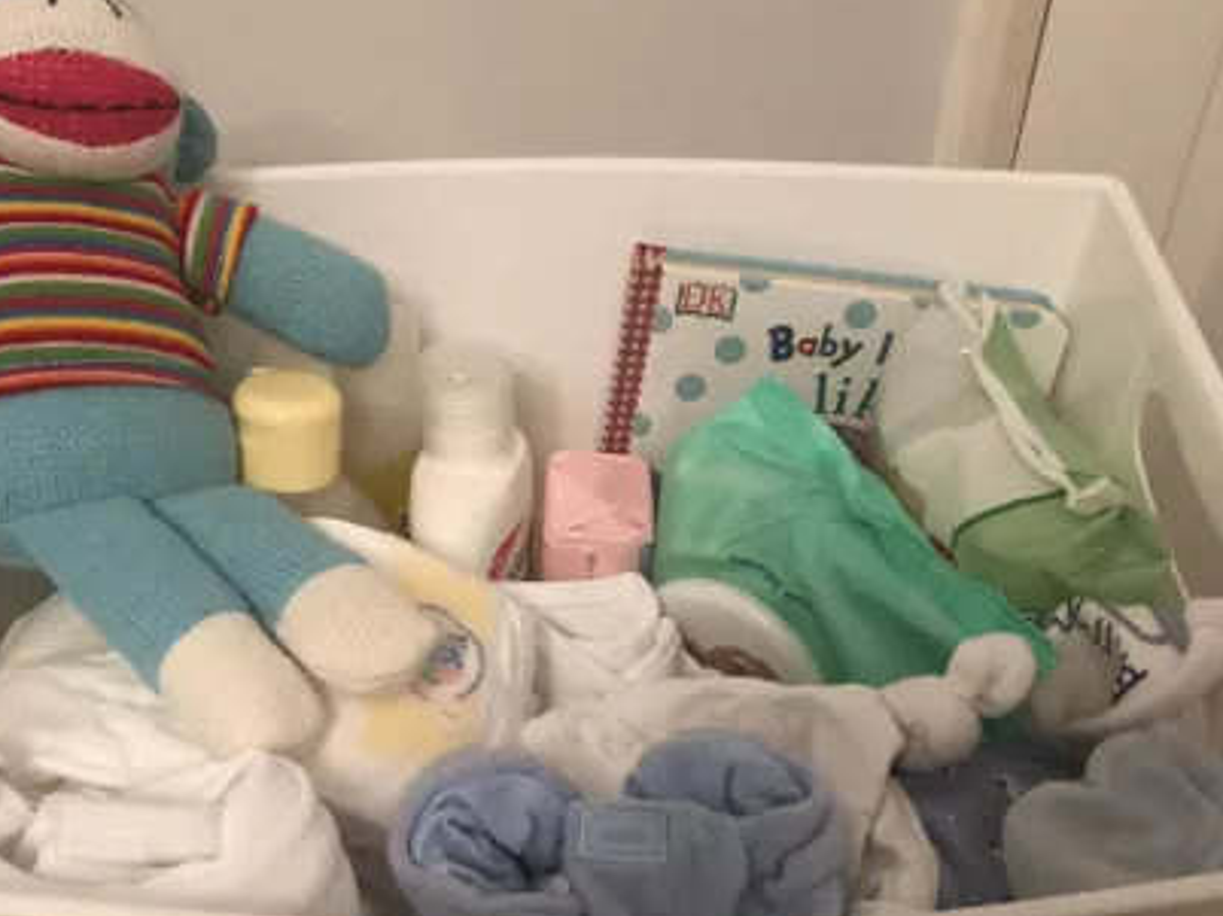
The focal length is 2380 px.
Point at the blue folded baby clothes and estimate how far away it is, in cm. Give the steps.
Location: (622, 844)
Edges: (390, 844), (847, 838)
Apparent span = sqrt((847 - 390)^2 + (844 - 838)^2) = 457 px
Actual span ≈ 15.2 cm
Distance = focal length * actual span / apparent span = 2380 * 15.2 / 457 = 79.2 cm
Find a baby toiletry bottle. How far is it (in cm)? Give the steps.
Location: (387, 418)
Edges: (387, 521), (397, 302)
Apparent span = sqrt((397 - 387)^2 + (521 - 302)^2) = 219 px
Actual span ≈ 9.2 cm
Distance = focal length * actual span / apparent span = 2380 * 9.2 / 219 = 100.0 cm
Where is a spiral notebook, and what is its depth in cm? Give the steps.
Location: (771, 336)
Edges: (619, 354), (1057, 318)
Apparent span = sqrt((1057 - 619)^2 + (354 - 318)^2) = 439 px
Actual span ≈ 18.6 cm
Distance = focal length * actual span / apparent span = 2380 * 18.6 / 439 = 100.8 cm
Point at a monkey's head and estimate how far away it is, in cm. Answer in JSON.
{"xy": [25, 86], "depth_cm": 86.2}
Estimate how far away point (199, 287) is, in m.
0.945
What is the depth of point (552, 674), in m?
0.927
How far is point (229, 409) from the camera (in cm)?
93.6
